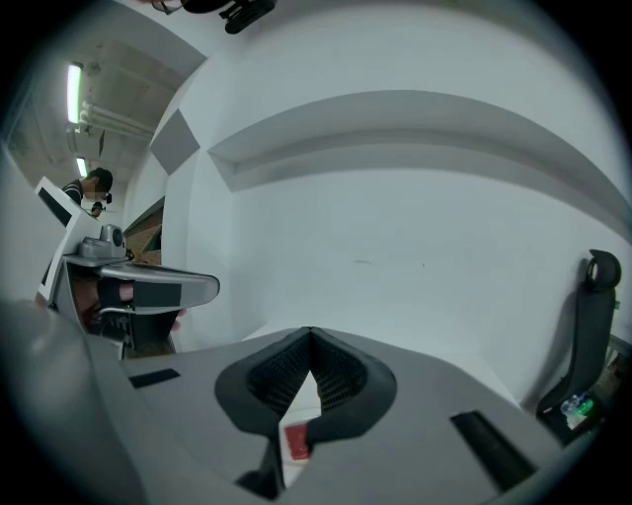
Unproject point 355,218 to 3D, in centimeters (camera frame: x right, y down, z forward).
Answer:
(11.7, -10.0, 41.9)

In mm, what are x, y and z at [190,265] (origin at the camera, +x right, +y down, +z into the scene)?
(-471, 49, 462)

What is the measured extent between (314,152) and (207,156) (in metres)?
0.44

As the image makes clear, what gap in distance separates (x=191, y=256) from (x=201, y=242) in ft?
0.24

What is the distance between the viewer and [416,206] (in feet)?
1.17

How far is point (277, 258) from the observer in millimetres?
518

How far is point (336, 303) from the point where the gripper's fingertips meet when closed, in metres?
0.36

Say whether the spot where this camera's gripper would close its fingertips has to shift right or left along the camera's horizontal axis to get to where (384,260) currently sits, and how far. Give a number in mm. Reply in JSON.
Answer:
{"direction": "right", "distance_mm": 199}

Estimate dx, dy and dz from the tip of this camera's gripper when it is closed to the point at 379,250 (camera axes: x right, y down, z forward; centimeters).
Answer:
(18.6, -6.1, 29.2)

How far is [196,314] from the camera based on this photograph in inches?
18.87

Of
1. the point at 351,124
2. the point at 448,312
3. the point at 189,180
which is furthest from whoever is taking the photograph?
the point at 189,180

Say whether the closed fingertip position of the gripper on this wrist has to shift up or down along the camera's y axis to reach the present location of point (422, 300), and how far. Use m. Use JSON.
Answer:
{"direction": "down", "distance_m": 0.081}

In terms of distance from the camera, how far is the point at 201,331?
19.51 inches

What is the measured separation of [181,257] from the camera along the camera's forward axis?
470mm

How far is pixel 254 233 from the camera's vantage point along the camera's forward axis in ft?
1.82

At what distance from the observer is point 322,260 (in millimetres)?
459

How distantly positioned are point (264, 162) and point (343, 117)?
0.35 metres

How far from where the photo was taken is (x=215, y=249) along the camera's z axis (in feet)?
1.84

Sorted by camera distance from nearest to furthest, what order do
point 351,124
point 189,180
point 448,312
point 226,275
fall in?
point 448,312 < point 351,124 < point 189,180 < point 226,275

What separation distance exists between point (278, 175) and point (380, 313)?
58.0cm

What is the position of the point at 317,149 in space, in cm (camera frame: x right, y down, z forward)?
(0.6, -35.6, 45.3)

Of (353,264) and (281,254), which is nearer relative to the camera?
(353,264)

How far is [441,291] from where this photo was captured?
336mm

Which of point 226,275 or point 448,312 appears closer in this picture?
point 448,312

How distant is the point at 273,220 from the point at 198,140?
46.7cm

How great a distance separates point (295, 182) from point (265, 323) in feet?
1.79

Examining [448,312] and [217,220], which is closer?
[448,312]
